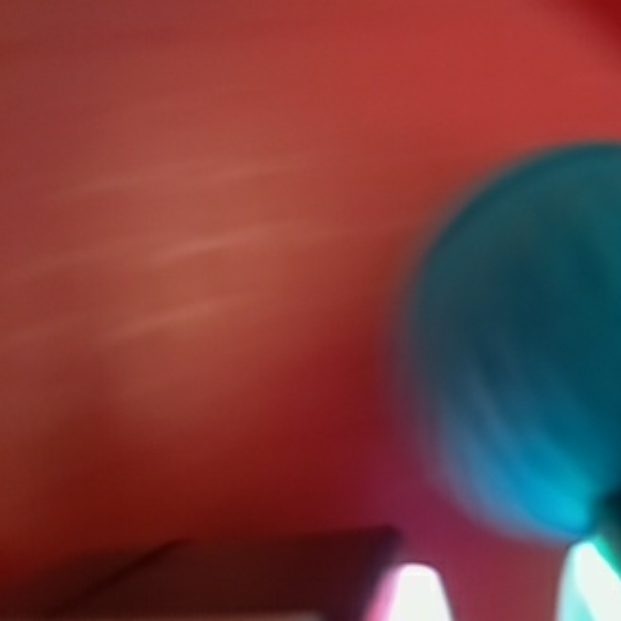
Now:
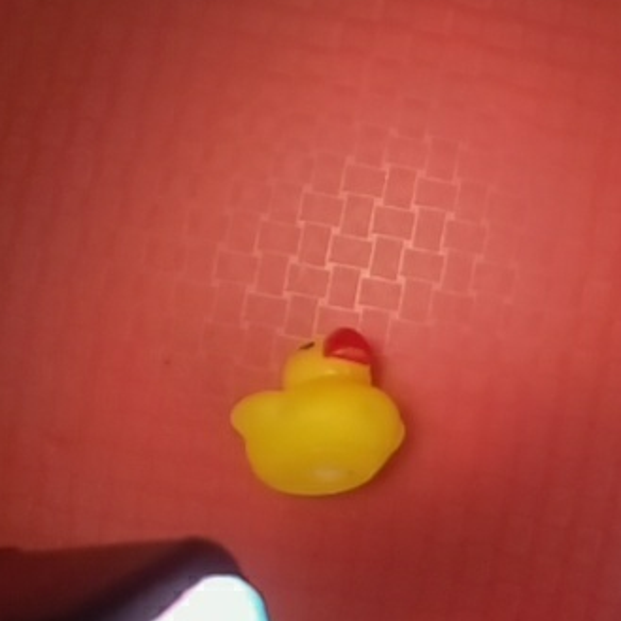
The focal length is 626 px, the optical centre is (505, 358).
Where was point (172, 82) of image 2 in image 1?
out of view
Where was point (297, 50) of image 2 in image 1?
out of view
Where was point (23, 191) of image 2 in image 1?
out of view
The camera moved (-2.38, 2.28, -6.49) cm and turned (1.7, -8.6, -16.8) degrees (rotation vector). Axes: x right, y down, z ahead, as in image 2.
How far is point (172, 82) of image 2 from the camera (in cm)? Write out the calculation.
In image 1: out of view, so can't triangulate
Estimated depth ~ 14.2 cm
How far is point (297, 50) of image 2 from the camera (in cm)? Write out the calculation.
In image 1: out of view, so can't triangulate
Estimated depth ~ 14.5 cm
